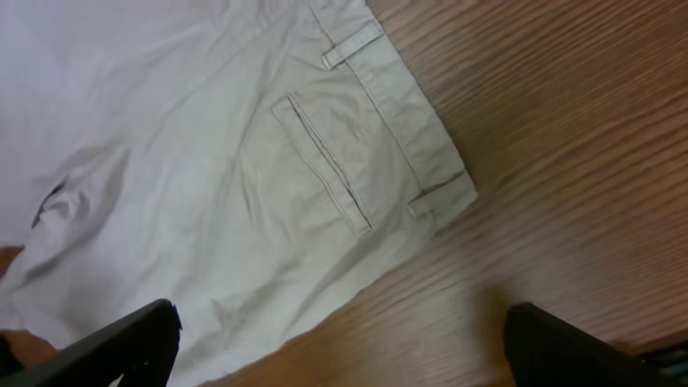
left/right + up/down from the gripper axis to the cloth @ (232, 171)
Left by 10.7 centimeters, down by 5.1 centimeters.
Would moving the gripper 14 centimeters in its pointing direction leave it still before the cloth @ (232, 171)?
Yes.
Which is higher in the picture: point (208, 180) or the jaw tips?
Point (208, 180).
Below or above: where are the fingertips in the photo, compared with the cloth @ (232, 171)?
Below.
